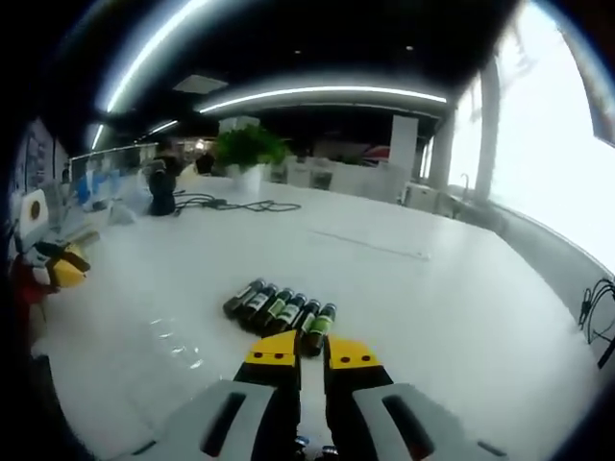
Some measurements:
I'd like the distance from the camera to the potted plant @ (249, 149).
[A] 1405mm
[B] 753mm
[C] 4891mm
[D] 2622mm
B
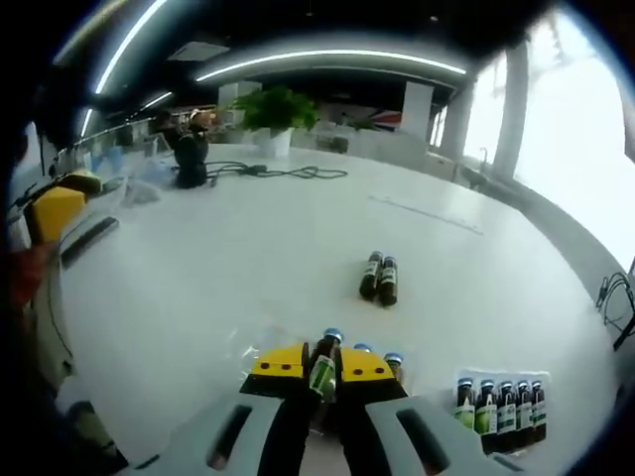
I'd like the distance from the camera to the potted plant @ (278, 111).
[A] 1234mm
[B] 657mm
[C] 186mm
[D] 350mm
B
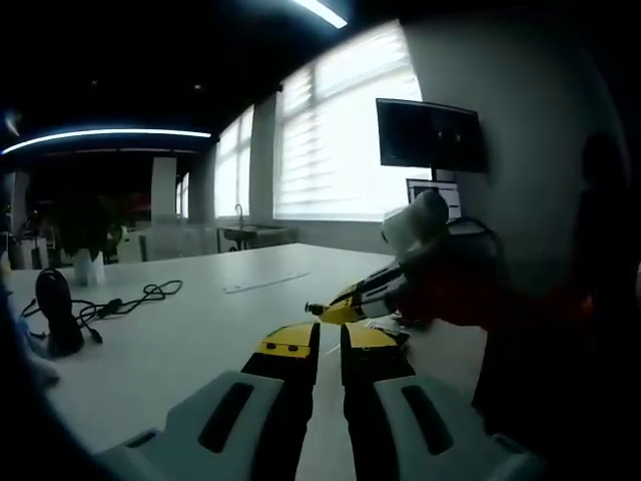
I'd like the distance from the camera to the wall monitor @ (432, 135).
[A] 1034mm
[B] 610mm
A
